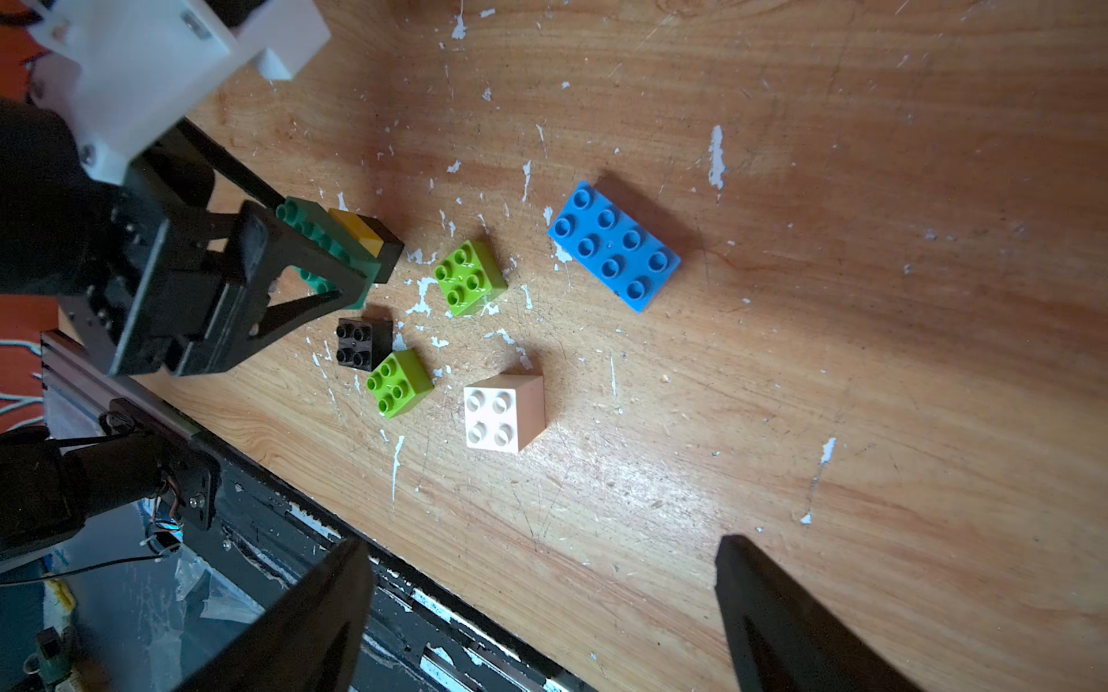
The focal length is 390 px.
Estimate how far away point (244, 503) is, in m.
0.372
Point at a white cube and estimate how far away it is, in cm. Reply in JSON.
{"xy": [503, 413], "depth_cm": 20.1}
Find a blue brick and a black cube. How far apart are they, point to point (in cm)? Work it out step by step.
Blue brick: pixel (615, 246), depth: about 19.3 cm
Black cube: pixel (362, 342), depth: about 27.3 cm
Difference across the image: about 16.9 cm
Depth difference = 27.3 - 19.3 = 8.0 cm
Distance = sqrt(difference across the image^2 + depth difference^2) = sqrt(16.9^2 + 8.0^2) = 18.7 cm
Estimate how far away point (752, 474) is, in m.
0.195
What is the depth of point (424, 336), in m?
0.270
